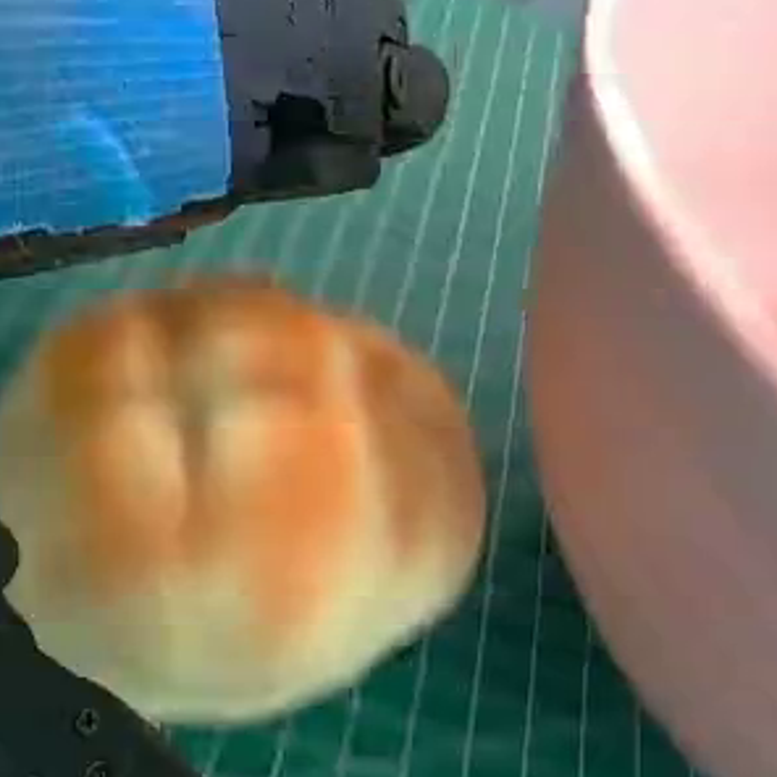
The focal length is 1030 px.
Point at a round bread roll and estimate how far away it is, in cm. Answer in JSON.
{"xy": [232, 492], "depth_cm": 13.5}
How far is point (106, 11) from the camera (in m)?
0.071
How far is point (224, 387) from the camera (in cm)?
14.4
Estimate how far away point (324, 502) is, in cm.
13.8
